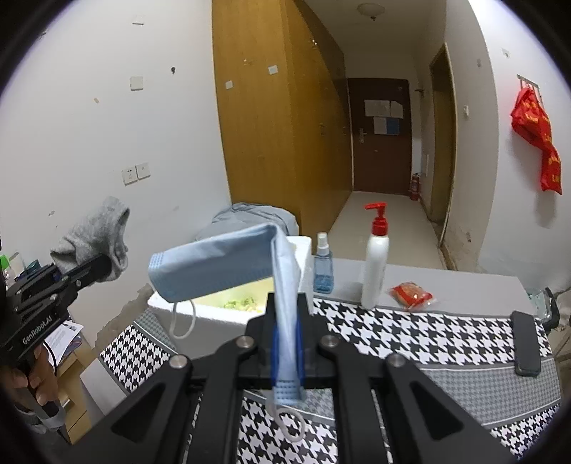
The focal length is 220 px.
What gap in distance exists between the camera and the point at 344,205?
3082 millimetres

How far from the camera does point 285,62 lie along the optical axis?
102.8 cm

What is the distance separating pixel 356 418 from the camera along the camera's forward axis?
43 millimetres

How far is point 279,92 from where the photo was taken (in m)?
1.15

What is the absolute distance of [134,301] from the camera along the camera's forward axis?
0.99 meters

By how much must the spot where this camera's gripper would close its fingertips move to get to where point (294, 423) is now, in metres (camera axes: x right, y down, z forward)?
(0.009, 0.199, 0.083)

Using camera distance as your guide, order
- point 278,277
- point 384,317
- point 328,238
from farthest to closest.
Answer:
1. point 328,238
2. point 384,317
3. point 278,277

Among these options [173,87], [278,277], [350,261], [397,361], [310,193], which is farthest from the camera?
[310,193]

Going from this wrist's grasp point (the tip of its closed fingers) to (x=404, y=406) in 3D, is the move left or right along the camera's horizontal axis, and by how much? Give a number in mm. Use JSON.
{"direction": "right", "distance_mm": 34}

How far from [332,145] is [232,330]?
2383 mm

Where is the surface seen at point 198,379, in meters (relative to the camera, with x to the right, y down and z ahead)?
(-0.031, 0.048, 0.062)

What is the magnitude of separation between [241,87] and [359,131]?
262.5 centimetres

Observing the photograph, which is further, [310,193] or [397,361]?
[310,193]

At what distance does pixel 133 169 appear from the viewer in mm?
900

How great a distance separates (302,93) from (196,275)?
1.63 meters

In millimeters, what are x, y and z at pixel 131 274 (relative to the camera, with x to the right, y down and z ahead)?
(-851, 175, 976)

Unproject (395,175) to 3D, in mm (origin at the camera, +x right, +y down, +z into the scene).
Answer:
(1864, -1142, 3273)

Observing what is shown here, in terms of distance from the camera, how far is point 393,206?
2.90 meters

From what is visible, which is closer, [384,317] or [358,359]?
[358,359]

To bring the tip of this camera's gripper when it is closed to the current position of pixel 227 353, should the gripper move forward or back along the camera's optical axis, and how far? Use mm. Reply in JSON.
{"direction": "back", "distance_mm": 57}

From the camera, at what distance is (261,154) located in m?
1.42

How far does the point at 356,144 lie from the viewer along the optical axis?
3.32m

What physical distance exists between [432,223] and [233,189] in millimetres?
2359

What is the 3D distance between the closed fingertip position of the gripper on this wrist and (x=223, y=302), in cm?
26.4

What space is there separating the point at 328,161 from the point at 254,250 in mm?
2189

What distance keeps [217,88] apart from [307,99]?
2.280 ft

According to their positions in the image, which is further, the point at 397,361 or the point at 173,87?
the point at 173,87
